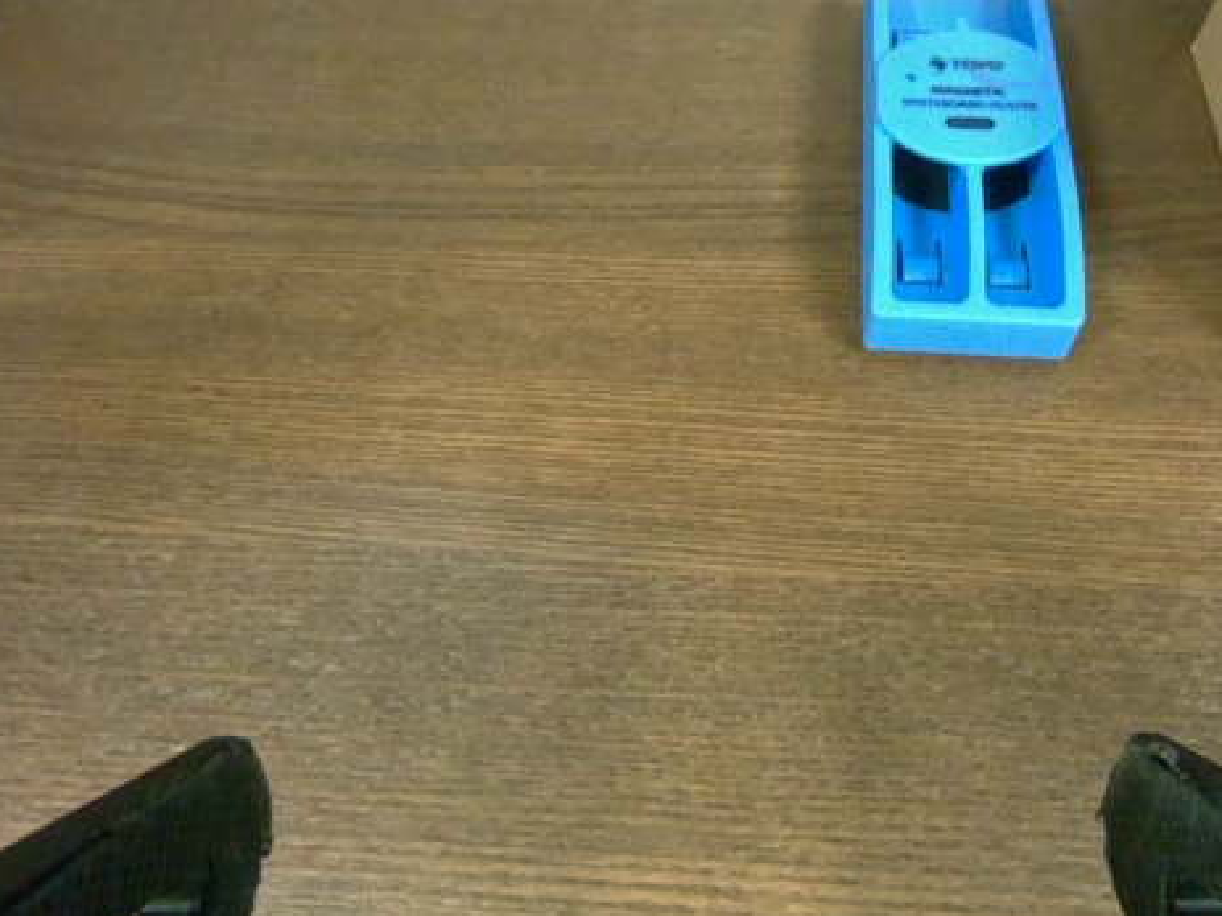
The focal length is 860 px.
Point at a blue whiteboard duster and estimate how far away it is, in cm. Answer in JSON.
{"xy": [972, 199], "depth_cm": 22.1}
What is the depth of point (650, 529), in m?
0.208
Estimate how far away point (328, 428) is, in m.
0.227
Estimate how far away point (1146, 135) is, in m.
0.262
